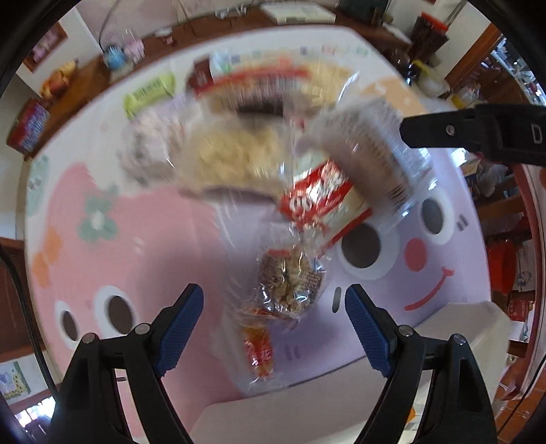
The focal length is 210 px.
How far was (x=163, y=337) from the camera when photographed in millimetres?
67

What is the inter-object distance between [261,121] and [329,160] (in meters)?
0.062

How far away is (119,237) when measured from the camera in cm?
16.3

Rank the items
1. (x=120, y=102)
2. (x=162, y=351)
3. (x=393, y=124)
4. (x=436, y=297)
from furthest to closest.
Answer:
1. (x=120, y=102)
2. (x=436, y=297)
3. (x=393, y=124)
4. (x=162, y=351)

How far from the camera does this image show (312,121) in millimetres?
164

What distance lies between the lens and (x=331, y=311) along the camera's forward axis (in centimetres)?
16.0

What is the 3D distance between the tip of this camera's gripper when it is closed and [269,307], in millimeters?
21

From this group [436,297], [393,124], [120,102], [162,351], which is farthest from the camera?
[120,102]

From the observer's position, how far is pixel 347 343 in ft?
0.512

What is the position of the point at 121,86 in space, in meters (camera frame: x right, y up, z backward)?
(-0.218, 0.211, -0.189)

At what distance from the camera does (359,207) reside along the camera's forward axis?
0.527ft

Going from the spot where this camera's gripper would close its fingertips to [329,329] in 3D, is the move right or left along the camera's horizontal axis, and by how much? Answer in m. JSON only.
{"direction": "right", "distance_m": 0.049}

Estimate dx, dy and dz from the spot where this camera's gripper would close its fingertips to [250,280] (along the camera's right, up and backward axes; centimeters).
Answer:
(-1.7, -0.4, -3.2)

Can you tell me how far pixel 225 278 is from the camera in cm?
16.2

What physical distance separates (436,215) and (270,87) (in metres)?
0.203

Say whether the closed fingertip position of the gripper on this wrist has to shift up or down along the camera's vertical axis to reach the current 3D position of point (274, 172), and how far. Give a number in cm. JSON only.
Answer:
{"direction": "up", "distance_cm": 7.6}

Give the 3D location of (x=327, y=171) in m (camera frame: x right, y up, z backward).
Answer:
(0.044, 0.047, -0.157)

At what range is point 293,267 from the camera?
0.461 ft

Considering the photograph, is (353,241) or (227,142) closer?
(227,142)

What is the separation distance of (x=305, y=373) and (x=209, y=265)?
0.413 ft

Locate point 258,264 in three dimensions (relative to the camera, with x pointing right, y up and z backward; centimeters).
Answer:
(-1.0, -2.6, -16.4)

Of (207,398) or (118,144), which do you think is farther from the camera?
(118,144)

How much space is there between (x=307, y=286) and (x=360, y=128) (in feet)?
0.409

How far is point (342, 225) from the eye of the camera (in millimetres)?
160

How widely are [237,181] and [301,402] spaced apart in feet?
0.602

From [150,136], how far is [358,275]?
20.5 cm

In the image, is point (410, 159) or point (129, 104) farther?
point (129, 104)
